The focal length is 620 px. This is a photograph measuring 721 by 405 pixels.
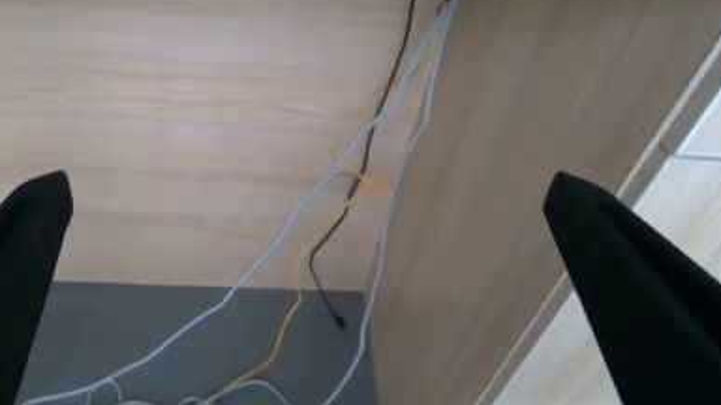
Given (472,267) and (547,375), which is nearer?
(547,375)

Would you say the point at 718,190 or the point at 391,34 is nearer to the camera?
the point at 718,190

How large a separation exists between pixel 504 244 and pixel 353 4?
0.405m

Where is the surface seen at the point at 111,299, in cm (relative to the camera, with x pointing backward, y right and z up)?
(-123.2, -50.1, -19.7)

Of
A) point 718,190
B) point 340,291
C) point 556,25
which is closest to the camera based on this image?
point 718,190

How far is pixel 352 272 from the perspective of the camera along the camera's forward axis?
1300 mm

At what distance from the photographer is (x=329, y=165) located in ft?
3.640

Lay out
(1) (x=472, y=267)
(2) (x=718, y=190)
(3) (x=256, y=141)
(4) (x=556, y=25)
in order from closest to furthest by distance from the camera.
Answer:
(2) (x=718, y=190)
(4) (x=556, y=25)
(1) (x=472, y=267)
(3) (x=256, y=141)

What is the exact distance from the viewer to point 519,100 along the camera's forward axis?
0.719 meters

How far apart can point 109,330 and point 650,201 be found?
100.8 cm

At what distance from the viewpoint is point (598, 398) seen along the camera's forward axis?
2.399ft

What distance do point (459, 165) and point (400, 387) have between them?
0.411 m

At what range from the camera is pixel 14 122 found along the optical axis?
3.171ft

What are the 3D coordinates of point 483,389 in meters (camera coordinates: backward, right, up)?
(-0.765, 0.142, -0.219)

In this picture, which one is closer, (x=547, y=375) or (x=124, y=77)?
(x=547, y=375)

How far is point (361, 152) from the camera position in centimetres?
108.9

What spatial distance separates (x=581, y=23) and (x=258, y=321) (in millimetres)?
858

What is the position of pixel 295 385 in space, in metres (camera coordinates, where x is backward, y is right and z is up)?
(-1.187, -0.121, -0.346)

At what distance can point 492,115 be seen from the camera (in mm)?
777

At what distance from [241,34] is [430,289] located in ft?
1.521

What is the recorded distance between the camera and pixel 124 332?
118.9 centimetres

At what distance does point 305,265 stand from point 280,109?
381 millimetres

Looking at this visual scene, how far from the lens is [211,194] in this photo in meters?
1.124
